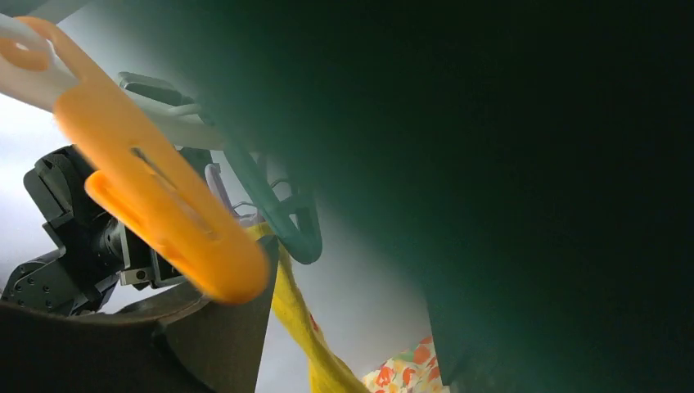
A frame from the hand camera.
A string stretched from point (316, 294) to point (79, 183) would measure 47.7 cm.
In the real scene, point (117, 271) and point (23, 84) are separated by 29.4 cm, point to point.
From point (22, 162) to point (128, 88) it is 56.3 cm.
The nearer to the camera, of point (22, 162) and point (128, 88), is point (128, 88).
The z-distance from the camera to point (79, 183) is 29.8 cm.
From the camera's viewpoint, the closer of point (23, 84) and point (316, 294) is point (23, 84).
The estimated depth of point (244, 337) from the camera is 10.0 cm.
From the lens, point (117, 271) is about 32.8 cm away.
